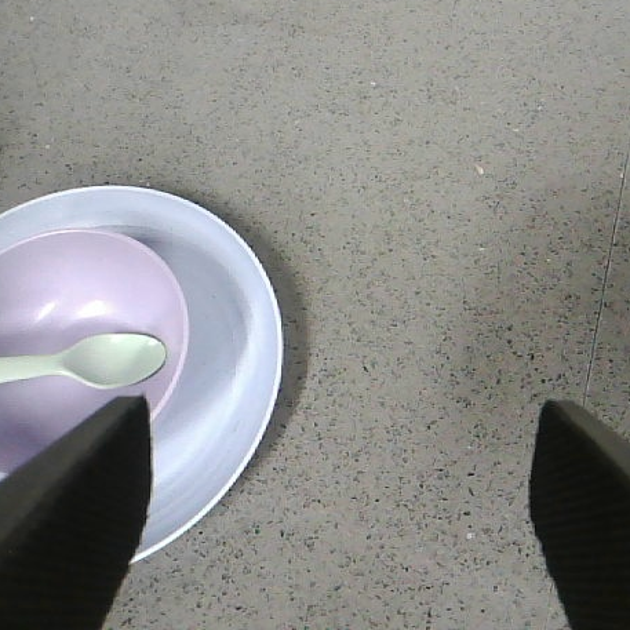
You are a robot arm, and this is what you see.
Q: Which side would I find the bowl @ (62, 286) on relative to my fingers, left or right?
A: Left.
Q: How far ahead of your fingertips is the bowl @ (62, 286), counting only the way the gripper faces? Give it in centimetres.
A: 28.5 cm forward.
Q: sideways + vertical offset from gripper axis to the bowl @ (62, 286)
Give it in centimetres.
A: 17.2 cm left, 8.2 cm down.
